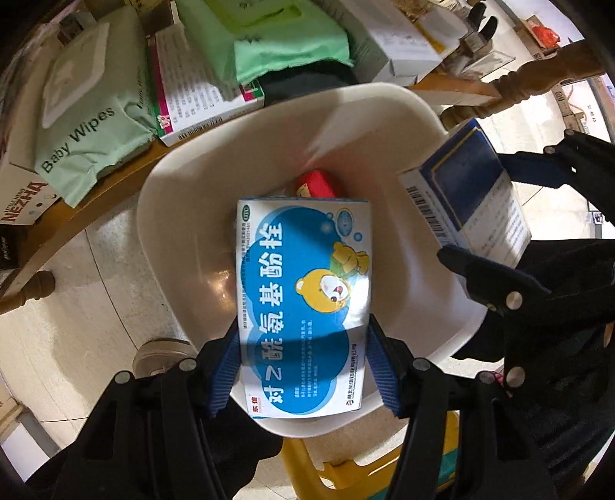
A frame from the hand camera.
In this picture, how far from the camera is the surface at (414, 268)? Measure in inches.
The surface at (414, 268) sits about 10.1 inches away.

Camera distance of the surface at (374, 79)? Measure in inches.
5.4 inches, roughly.

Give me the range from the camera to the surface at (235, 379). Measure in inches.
It's about 3.5 inches away.

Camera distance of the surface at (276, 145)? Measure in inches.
6.3 inches.

